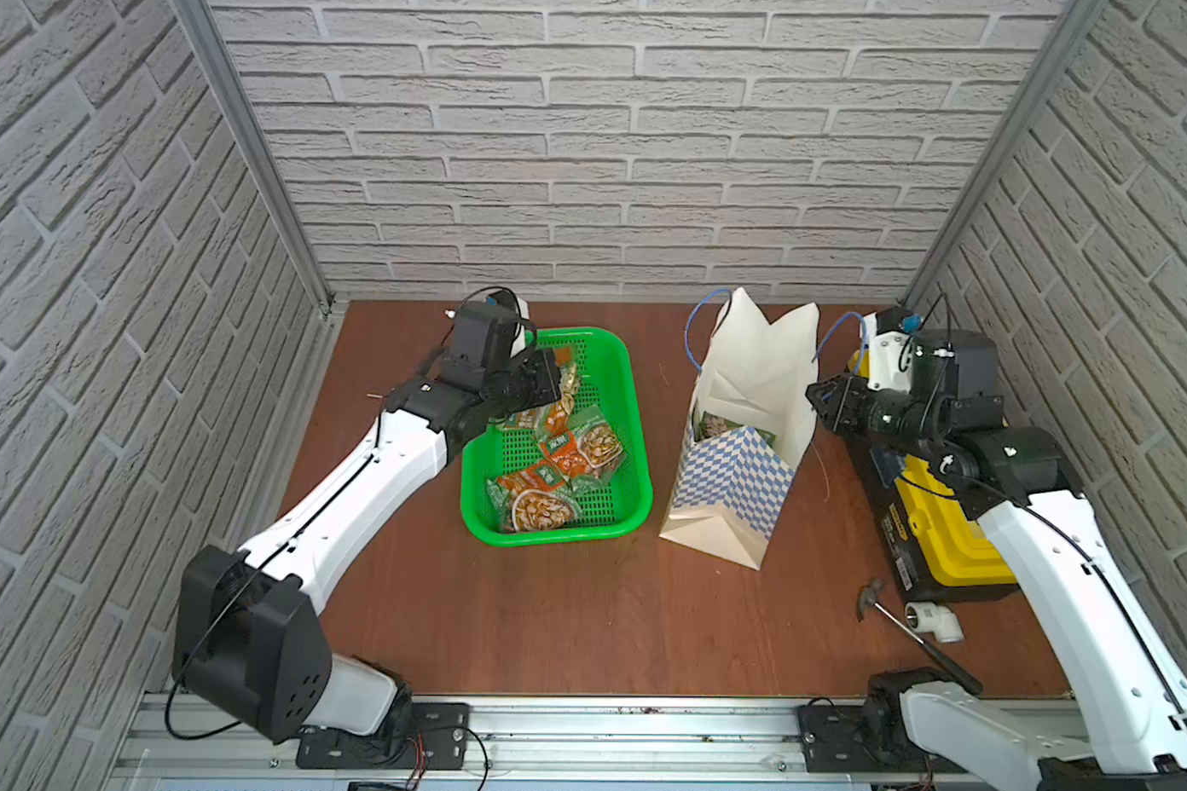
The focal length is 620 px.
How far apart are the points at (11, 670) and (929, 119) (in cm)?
134.3
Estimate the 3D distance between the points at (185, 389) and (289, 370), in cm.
31.5
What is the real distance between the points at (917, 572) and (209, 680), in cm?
80.0
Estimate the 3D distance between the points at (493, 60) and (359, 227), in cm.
41.4
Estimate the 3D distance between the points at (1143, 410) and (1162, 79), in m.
0.391
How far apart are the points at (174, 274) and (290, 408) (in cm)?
36.1
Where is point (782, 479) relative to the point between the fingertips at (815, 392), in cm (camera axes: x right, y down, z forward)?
-5.4, 9.8, -4.4
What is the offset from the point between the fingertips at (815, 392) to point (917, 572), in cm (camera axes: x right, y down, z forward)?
15.7, 24.0, 6.0
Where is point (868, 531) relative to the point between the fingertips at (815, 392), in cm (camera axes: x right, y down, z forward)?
14.5, 21.8, 17.6
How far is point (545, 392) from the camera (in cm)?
72.6
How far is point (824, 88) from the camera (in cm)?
93.5
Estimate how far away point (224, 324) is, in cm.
93.7
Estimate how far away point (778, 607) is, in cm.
86.3
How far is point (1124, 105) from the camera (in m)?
0.776
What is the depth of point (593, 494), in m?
0.960
